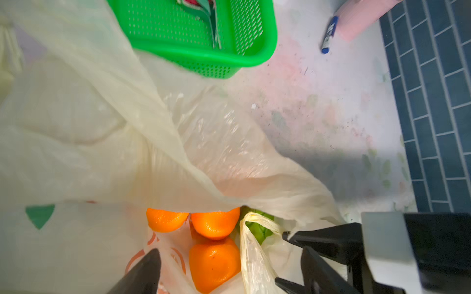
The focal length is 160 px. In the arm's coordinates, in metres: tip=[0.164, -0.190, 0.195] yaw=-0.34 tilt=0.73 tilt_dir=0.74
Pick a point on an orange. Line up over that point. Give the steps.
Orange: pixel (215, 256)
Where the gripper would land: (186, 216)
Gap right in the image: about 0.037 m
Gap up in the image: about -0.048 m
Image right, in the arm's axes = (cos(yaw), sin(yaw)) = (cos(-0.34), sin(-0.34)) = (0.943, -0.333)
Image up, in the arm's axes = (-sin(yaw), cos(yaw)) = (0.333, 0.943)
Move = gap right * image right + gap up * image up = 0.037 * (0.943, -0.333) + (-0.048) * (0.333, 0.943) = (0.019, -0.058) m
New position = tip + move = (0.164, -0.190) + (0.019, -0.058) = (0.183, -0.248) m
Distance to move = sqrt(0.019^2 + (-0.058)^2) = 0.061 m
Lined up before moving (within 0.02 m)? 0.061 >= 0.02, so no
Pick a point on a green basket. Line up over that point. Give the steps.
Green basket: pixel (164, 31)
Where the gripper would land: (186, 216)
Gap right in the image: about -0.044 m
Gap up in the image: about 0.297 m
Image right, in the arm's axes = (cos(yaw), sin(yaw)) = (cos(-0.34), sin(-0.34)) = (0.943, -0.333)
Image up, in the arm's axes = (-sin(yaw), cos(yaw)) = (0.333, 0.943)
Move = gap right * image right + gap up * image up = -0.044 * (0.943, -0.333) + 0.297 * (0.333, 0.943) = (0.057, 0.295) m
New position = tip + move = (0.164, -0.190) + (0.057, 0.295) = (0.221, 0.105) m
Distance to move = sqrt(0.057^2 + 0.295^2) = 0.300 m
Lined up before moving (within 0.02 m)? 0.300 >= 0.02, so no
